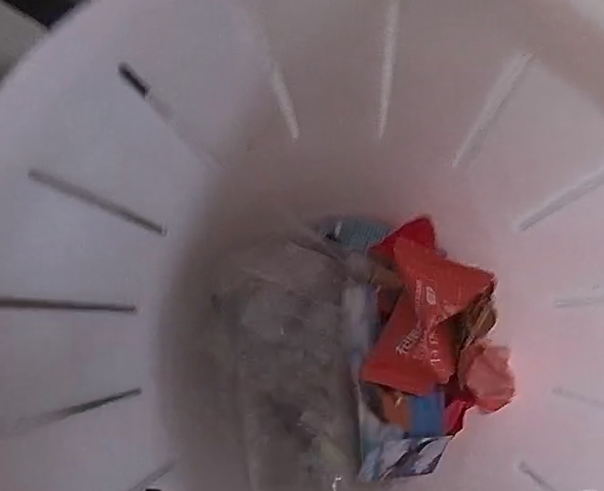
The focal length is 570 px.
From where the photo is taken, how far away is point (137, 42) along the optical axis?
0.170 m

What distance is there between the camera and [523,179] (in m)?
0.186

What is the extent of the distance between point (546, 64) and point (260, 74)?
10.1cm

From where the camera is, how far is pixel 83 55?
0.530 ft

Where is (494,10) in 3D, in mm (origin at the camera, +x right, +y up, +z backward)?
(49, 66, -137)

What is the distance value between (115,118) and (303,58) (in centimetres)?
6.8

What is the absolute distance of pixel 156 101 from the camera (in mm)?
197

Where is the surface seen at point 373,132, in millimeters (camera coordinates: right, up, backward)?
(28, 46, -224)

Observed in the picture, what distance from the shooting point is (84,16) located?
0.149 m

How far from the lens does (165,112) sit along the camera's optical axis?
0.205 metres

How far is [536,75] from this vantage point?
14.8 cm

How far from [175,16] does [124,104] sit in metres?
0.039

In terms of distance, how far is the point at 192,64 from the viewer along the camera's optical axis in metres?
0.189
